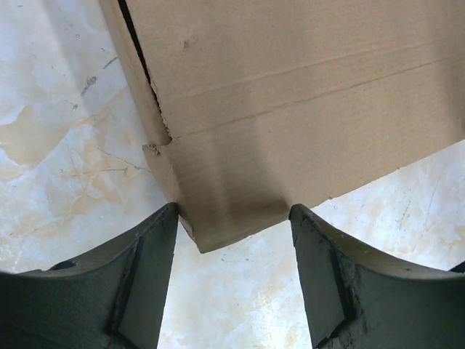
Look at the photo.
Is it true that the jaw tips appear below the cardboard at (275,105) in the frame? yes
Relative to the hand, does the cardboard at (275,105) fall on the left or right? right
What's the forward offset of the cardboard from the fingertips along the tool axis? roughly 3.8cm
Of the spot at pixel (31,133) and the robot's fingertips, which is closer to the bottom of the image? the robot's fingertips
